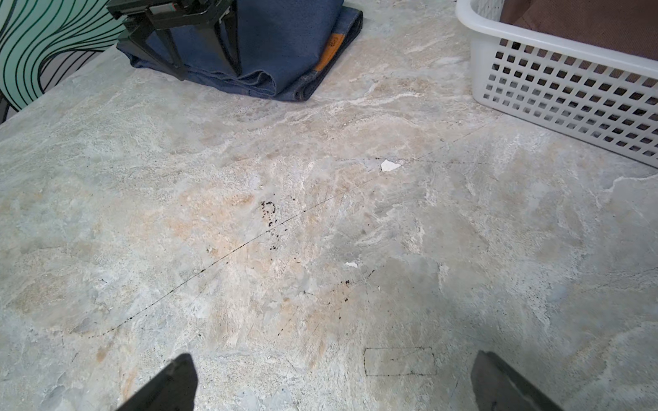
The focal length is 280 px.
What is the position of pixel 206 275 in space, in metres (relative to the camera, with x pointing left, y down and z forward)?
(0.119, 0.064, 0.273)

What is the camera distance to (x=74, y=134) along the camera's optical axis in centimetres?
39.6

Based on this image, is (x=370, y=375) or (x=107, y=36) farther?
(x=107, y=36)

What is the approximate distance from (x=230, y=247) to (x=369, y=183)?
15.7cm

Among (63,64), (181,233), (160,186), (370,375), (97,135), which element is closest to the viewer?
(370,375)

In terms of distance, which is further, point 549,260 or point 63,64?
point 63,64

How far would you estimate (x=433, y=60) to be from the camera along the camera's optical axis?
385 millimetres

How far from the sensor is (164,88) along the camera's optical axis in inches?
16.65

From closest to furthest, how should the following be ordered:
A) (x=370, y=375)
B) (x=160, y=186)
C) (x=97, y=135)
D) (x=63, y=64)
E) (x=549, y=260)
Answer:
(x=370, y=375) → (x=549, y=260) → (x=160, y=186) → (x=97, y=135) → (x=63, y=64)

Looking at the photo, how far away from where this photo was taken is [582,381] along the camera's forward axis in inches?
7.97

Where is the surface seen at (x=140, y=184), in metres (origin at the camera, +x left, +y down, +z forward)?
(0.227, -0.024, 0.339)

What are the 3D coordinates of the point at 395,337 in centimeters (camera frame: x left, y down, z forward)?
(-5.4, 10.0, 22.9)

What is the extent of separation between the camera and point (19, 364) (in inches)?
9.91

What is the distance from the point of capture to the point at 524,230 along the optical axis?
0.852ft

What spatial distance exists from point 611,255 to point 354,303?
0.22m

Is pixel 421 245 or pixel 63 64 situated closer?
pixel 421 245

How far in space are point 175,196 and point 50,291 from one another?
0.14m

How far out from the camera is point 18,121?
424 mm

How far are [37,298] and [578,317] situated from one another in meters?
0.49

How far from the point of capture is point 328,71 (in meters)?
0.40

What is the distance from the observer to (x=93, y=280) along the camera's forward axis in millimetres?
284

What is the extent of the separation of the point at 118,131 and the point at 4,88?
281mm

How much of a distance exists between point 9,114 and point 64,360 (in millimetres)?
479
